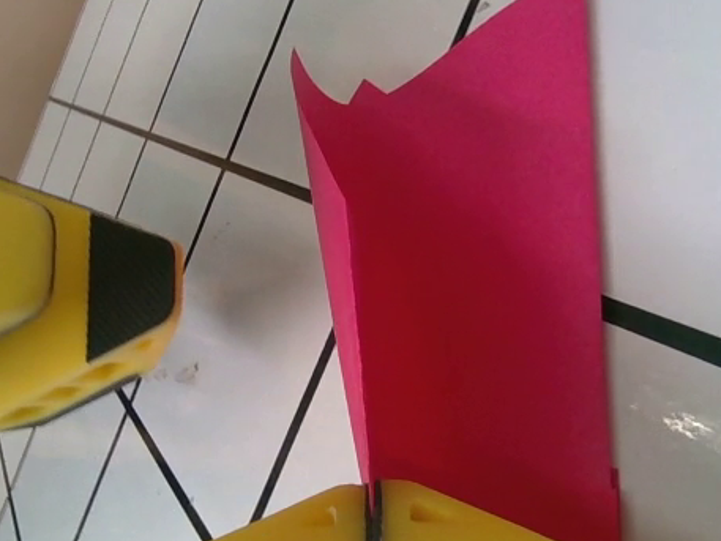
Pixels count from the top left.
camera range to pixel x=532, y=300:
112 millimetres
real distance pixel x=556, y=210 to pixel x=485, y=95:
35 millimetres
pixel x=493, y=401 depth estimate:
112 millimetres
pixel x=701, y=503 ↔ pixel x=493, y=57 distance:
96 millimetres
